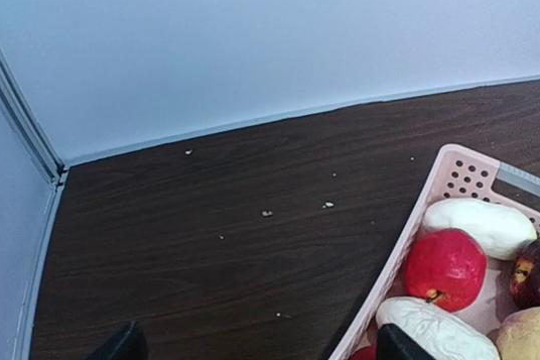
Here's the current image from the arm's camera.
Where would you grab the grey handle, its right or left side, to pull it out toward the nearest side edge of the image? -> right
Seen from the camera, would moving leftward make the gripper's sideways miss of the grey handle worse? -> yes
